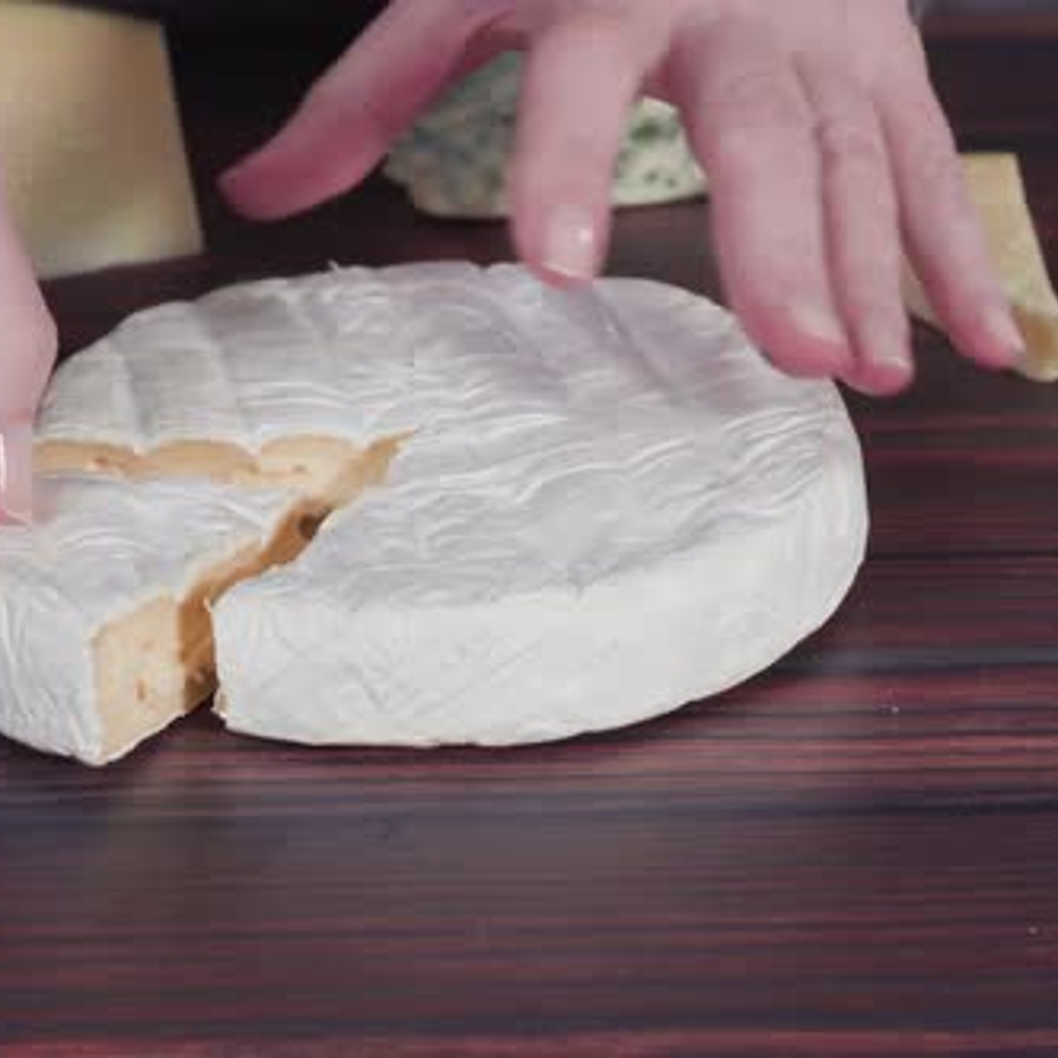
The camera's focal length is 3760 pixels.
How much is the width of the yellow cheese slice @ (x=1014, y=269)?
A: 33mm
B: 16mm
A
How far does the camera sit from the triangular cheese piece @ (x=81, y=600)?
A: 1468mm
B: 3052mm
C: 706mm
C
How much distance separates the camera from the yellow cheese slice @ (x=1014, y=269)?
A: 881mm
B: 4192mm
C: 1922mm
A
